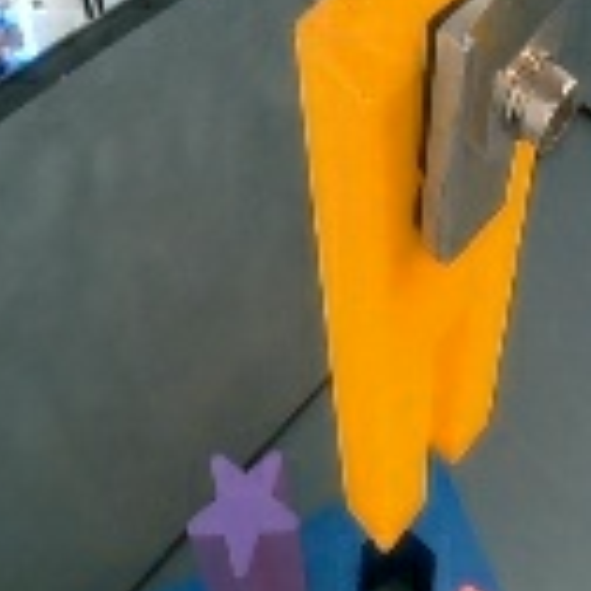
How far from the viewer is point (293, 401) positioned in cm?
49.2

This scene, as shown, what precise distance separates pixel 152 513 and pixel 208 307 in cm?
10.0

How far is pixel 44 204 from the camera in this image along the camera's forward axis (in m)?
0.424

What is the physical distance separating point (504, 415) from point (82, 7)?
0.404 metres

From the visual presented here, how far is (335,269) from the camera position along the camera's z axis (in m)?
0.151

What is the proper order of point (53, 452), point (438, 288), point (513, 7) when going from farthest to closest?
point (53, 452), point (438, 288), point (513, 7)

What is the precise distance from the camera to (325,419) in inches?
19.48

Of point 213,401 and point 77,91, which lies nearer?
point 77,91

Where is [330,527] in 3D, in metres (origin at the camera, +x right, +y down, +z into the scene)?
(0.020, 0.095, 0.398)

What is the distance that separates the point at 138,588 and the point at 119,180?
0.596ft

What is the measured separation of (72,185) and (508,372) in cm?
29.7

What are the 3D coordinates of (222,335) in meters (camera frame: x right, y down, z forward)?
(-0.045, 0.019, 0.470)

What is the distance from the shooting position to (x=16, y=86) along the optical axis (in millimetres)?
431

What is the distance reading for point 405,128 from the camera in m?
0.123

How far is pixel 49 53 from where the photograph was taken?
1.528 ft

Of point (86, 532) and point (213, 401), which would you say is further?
point (213, 401)

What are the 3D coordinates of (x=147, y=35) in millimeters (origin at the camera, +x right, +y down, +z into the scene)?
(-88, -118, 455)

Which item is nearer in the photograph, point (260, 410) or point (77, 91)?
point (77, 91)

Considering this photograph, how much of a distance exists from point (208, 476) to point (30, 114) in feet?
0.620

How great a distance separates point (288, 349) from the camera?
0.491 meters

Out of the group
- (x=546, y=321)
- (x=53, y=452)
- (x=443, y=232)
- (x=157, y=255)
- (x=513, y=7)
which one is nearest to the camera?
(x=513, y=7)

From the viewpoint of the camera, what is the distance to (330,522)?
1.313 ft

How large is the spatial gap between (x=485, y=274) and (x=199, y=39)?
33.2cm
